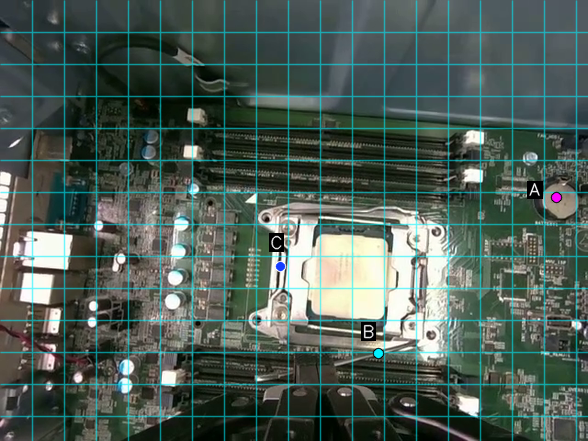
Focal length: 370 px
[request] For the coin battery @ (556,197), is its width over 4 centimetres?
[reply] no
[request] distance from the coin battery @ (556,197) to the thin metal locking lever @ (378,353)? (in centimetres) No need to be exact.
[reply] 13 centimetres
